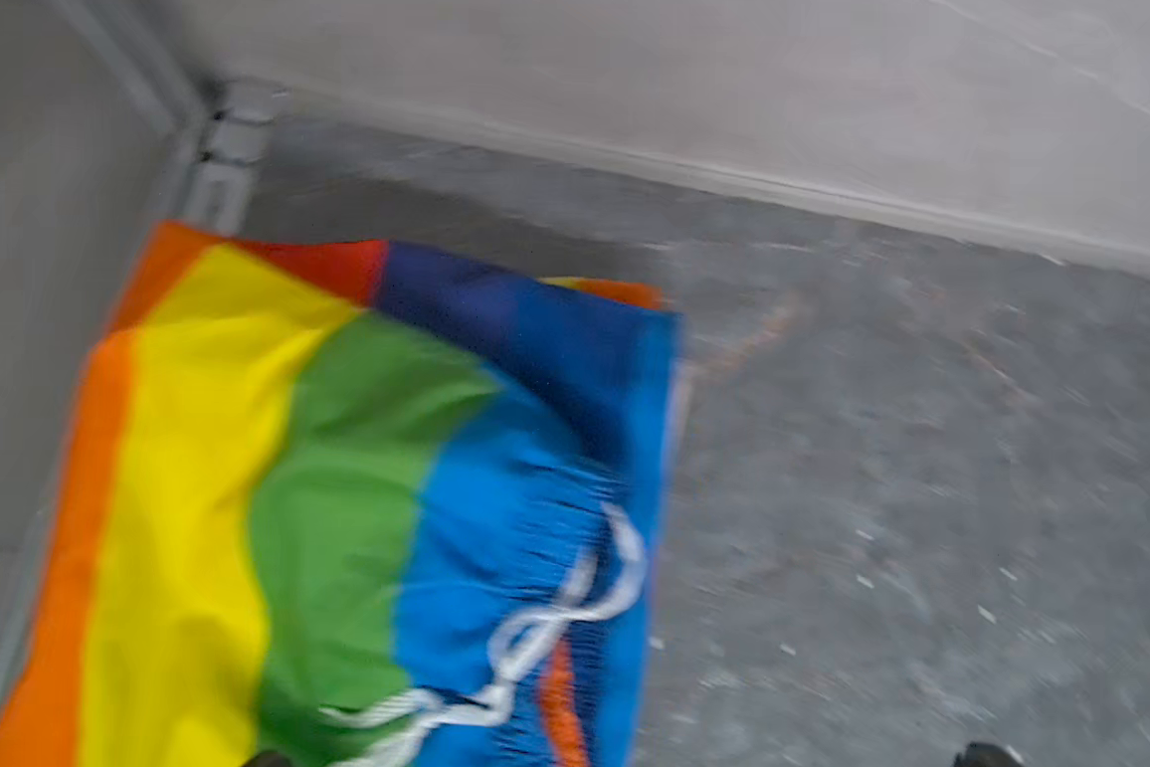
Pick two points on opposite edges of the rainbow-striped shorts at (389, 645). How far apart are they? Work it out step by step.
True size ≈ 24.5 cm
Edge pixels: (42, 584), (641, 690)
Size in pixels = √((641 − 42)² + (690 − 584)²) = 608 px
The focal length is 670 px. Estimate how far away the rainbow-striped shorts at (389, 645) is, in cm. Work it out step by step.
Distance = focal length × true size ÷ size in pixels = 670 × 24.5 ÷ 608 = 27.0 cm
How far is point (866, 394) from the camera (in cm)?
40.9
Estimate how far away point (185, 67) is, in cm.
41.9
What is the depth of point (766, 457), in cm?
39.3
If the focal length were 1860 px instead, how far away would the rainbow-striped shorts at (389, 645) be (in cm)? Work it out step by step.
Distance = focal length × true size ÷ size in pixels = 1860 × 24.5 ÷ 608 = 75.0 cm
